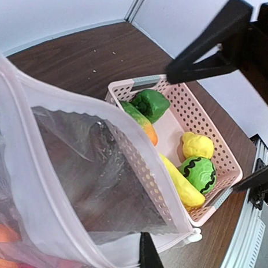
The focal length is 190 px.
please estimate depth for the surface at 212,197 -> 36.2 cm from the camera.
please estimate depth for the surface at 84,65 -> 45.9 cm from the camera.
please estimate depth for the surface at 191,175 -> 35.2 cm from the camera.
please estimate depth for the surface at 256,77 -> 13.2 cm from the camera.
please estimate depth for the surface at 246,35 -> 11.2 cm from the camera.
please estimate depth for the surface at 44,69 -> 40.2 cm from the camera.
